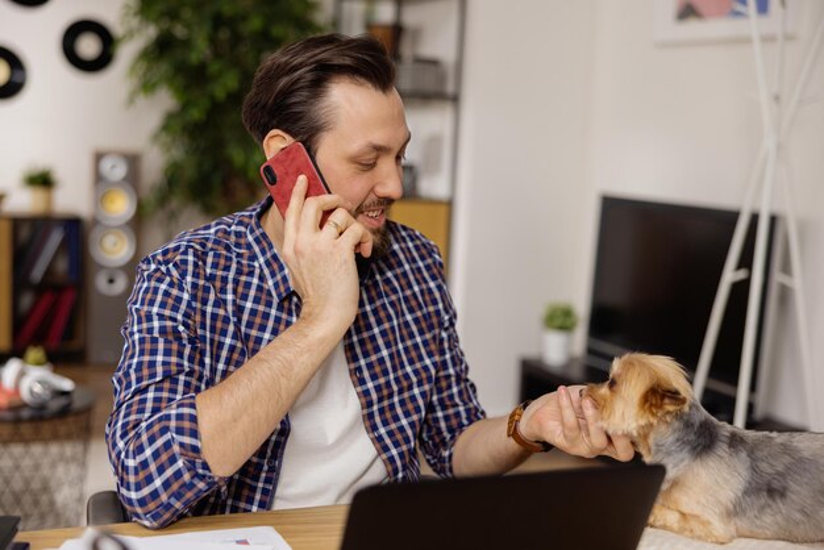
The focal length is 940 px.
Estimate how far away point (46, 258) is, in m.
5.07
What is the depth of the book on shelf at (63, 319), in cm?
516.4
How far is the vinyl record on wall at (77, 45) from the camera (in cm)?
534.8
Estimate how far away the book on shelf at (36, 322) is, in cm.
509.4
